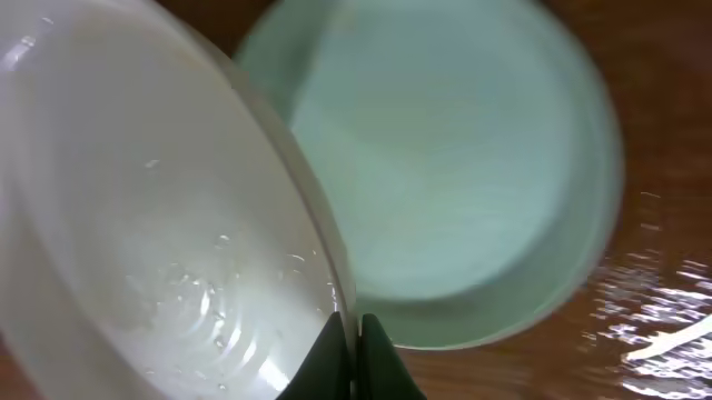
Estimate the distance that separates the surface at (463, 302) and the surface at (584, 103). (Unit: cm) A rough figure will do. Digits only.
11
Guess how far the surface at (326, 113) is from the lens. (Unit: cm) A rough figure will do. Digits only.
19
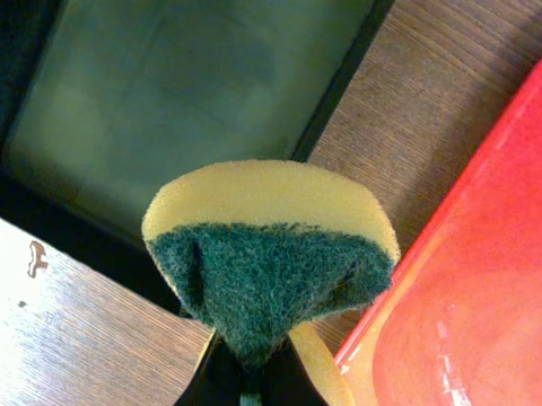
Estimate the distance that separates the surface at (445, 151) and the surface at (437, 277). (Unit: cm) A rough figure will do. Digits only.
8
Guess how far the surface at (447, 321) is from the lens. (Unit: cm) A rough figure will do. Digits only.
24
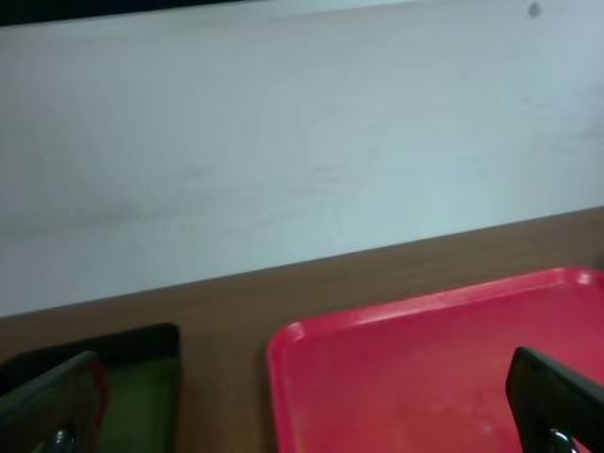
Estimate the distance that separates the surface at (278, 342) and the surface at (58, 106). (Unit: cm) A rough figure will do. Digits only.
41
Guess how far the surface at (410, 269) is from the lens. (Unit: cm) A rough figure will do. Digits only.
59
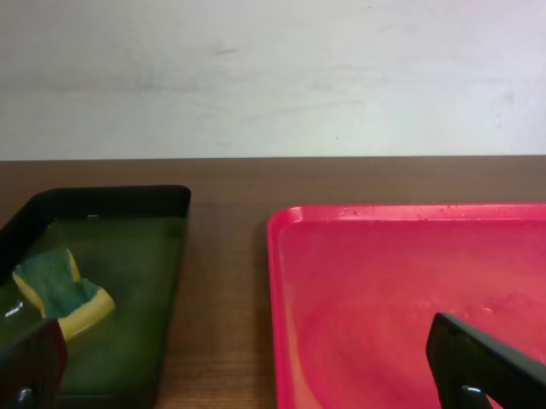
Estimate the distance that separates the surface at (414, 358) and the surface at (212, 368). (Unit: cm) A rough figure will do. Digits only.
16
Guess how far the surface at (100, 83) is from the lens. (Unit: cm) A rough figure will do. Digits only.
54
